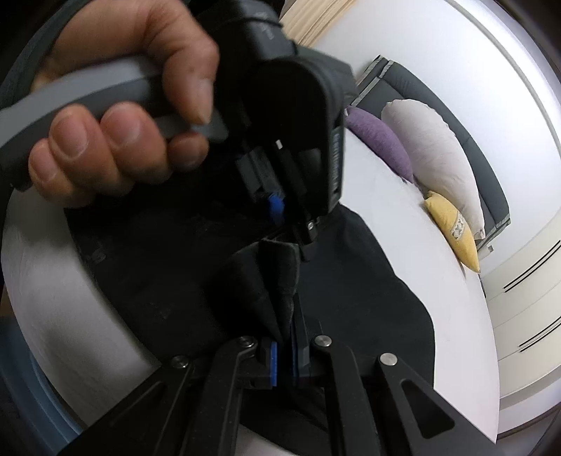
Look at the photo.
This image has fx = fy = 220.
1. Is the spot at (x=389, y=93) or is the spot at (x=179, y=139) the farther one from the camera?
the spot at (x=389, y=93)
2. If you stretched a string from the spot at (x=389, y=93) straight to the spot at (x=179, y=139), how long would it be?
183.7 cm
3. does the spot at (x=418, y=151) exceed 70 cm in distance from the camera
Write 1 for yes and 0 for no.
1
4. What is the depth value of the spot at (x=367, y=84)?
128.7 cm
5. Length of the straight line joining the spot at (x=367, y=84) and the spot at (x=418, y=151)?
77.2 cm
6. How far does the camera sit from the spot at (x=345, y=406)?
5.0 cm
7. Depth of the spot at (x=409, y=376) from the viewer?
6.4 cm
